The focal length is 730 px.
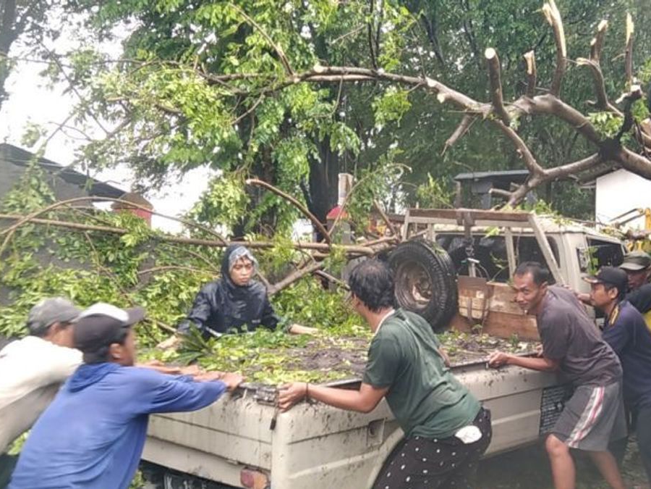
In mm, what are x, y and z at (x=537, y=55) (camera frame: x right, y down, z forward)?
(4668, -4151, 15821)

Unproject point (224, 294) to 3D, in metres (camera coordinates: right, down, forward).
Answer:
(-0.76, 0.38, 5.49)

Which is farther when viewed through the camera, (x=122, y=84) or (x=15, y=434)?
(x=122, y=84)

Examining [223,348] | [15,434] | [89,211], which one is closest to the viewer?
[15,434]

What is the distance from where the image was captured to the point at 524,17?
1549cm

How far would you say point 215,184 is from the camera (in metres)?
7.89

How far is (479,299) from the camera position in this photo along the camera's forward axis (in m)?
5.99

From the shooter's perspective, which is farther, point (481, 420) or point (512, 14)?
point (512, 14)

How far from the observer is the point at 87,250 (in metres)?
6.54

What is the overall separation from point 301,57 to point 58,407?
9.21 m

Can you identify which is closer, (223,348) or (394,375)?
(394,375)

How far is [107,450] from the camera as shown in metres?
2.84

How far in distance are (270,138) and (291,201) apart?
345 cm

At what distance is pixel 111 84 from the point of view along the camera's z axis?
7.29 m

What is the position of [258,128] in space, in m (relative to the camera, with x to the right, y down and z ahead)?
(-0.95, -1.65, 10.35)

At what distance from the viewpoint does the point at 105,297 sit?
19.9 feet

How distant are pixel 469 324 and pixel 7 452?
3710mm

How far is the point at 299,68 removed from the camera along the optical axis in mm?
11266

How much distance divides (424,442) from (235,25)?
26.0 ft

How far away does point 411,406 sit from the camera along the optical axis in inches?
136

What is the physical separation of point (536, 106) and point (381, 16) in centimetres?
396

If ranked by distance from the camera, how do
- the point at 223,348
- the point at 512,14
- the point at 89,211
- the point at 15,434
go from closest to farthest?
the point at 15,434, the point at 223,348, the point at 89,211, the point at 512,14

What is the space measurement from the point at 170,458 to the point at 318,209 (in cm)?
1350
